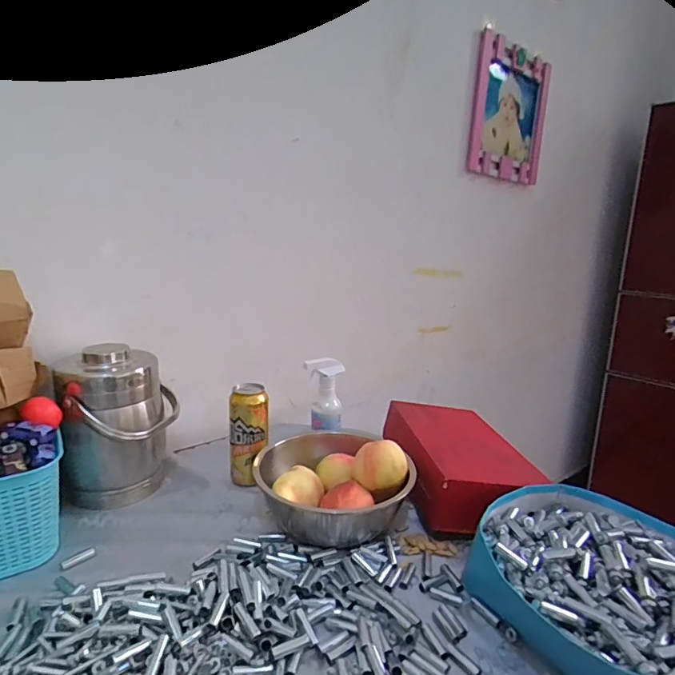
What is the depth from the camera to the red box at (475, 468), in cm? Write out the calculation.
Edge pixels: (390, 402), (476, 527)
Actual size across the line of sight ~ 26.2 cm
Size in pixels = sqrt((476 - 390)**2 + (527 - 402)**2) = 152 px
Focal length ~ 460 px
Distance = focal length * actual size / size in pixels = 460 * 26.2 / 152 = 79.3 cm
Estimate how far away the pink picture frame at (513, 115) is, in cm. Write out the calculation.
Edge pixels: (515, 43), (500, 180)
Actual size across the line of sight ~ 39.5 cm
Size in pixels = sqrt((515 - 500)**2 + (180 - 43)**2) = 138 px
Distance = focal length * actual size / size in pixels = 460 * 39.5 / 138 = 131.7 cm
